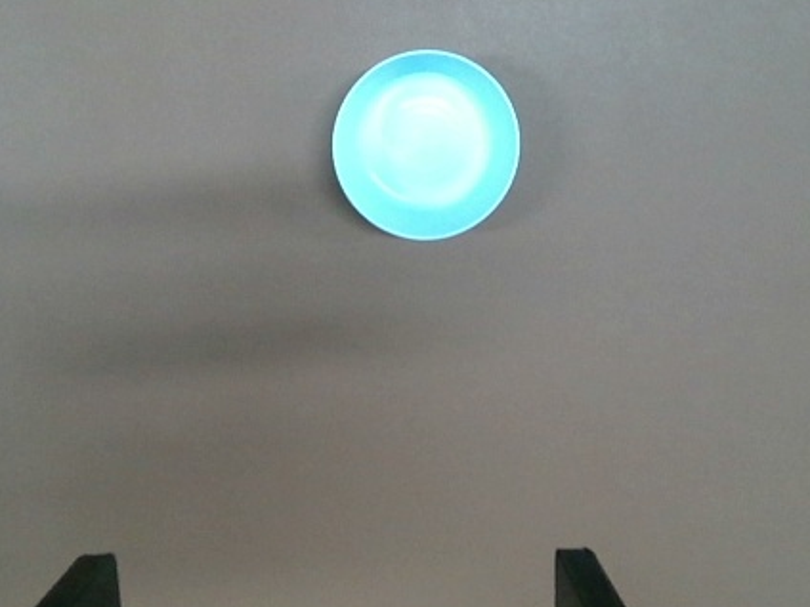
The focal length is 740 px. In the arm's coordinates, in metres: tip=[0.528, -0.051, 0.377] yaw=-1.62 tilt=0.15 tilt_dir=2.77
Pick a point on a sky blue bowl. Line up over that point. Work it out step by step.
Sky blue bowl: at (426, 125)
Spot straight below the gripper: (391, 240)
Offset right in the picture ≈ 0.025 m
Offset up in the picture ≈ 0.081 m
Picture right, in the arm's axes = (cos(yaw), sin(yaw)) = (cos(-1.62), sin(-1.62)) = (-0.049, -0.999)
Picture up, in the arm's axes = (-sin(yaw), cos(yaw)) = (0.999, -0.049)
Move = offset right · picture right + offset up · picture up = 0.025 · (-0.049, -0.999) + 0.081 · (0.999, -0.049) = (0.080, -0.029) m
Goal = tip + move = (0.528, -0.051) + (0.080, -0.029) = (0.608, -0.080) m
Distance to move = √(0.080² + (-0.029)²) = 0.085 m
Lined up to begin with (within 0.02 m)? 0.085 ≥ 0.02, so no
